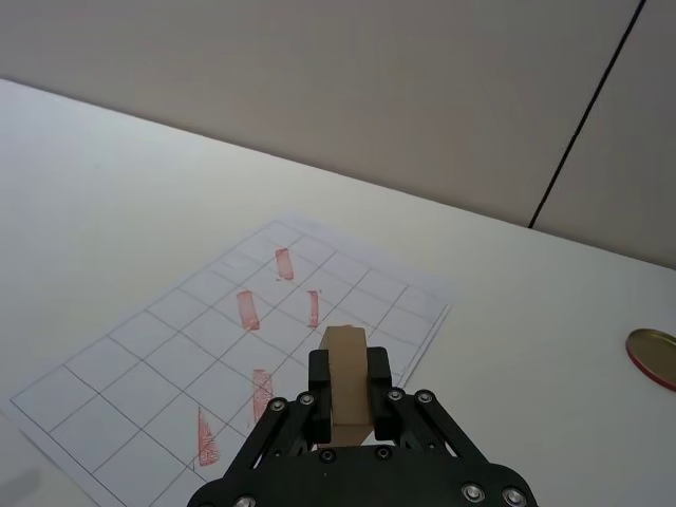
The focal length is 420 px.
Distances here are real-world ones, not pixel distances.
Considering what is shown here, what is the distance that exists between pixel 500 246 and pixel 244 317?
0.286m

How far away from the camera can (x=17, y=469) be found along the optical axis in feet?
0.744

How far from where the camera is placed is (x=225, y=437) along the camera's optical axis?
0.836 feet

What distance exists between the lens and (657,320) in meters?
0.394

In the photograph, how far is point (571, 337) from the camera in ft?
1.185

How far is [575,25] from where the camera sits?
0.370 m

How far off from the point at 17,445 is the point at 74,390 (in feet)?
0.128

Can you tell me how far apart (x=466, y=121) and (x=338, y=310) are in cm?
25.6

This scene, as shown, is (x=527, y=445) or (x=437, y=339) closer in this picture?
(x=527, y=445)

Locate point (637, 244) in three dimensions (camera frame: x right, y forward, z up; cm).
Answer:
(34.4, 47.2, 1.0)

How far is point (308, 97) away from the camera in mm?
491

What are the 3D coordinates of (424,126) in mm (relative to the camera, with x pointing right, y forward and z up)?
(99, 468, 144)

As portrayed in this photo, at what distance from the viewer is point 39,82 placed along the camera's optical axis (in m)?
0.603

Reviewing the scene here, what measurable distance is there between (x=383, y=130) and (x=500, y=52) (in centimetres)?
14.4

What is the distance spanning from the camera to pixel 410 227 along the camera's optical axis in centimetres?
45.8

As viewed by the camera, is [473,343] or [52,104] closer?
[473,343]

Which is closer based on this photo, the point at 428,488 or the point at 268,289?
the point at 428,488

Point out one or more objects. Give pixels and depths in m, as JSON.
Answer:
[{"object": "stamp", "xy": [345, 360], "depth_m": 0.168}]
